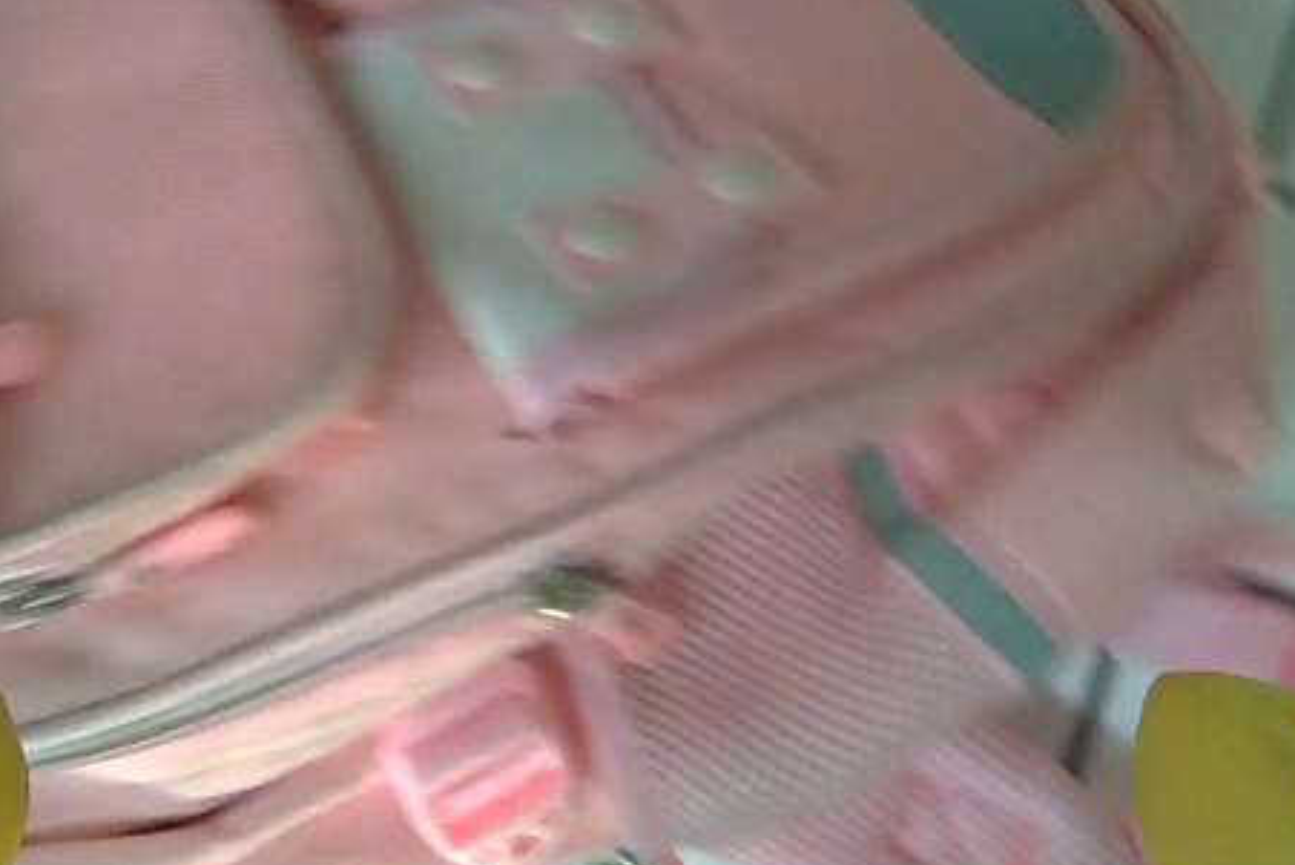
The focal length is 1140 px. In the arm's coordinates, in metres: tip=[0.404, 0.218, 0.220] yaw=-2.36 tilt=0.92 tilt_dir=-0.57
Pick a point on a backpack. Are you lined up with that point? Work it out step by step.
Backpack: at (518, 294)
Where the gripper would land if lowered straight down: (779, 797)
Error right in the picture ≈ -0.039 m
Error up in the picture ≈ 0.095 m
Picture right, in the arm's axes = (cos(yaw), sin(yaw)) = (cos(-2.36), sin(-2.36)) = (-0.710, -0.704)
Picture up, in the arm's axes = (-sin(yaw), cos(yaw)) = (0.704, -0.710)
Move = error right × picture right + error up × picture up = -0.039 × (-0.710, -0.704) + 0.095 × (0.704, -0.710) = (0.095, -0.040) m
Target = tip + move = (0.404, 0.218) + (0.095, -0.040) = (0.499, 0.178) m
Length of the move = √(0.095² + (-0.040)²) = 0.103 m
Lined up (within 0.02 m)? 0.103 ≥ 0.02, so no
